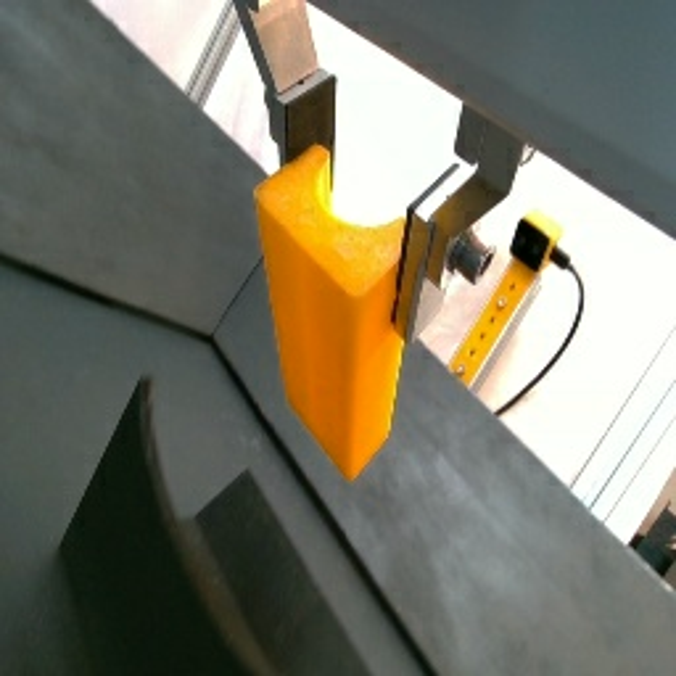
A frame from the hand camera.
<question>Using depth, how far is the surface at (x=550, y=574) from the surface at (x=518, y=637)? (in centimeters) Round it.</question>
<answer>6 cm</answer>
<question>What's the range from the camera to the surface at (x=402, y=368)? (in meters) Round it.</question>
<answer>0.47 m</answer>
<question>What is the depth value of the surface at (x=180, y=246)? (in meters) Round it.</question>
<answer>0.45 m</answer>
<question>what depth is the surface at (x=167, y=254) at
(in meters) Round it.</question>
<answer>0.43 m</answer>
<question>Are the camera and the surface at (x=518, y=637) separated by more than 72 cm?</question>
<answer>No</answer>
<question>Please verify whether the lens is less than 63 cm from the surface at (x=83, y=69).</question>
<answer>Yes</answer>
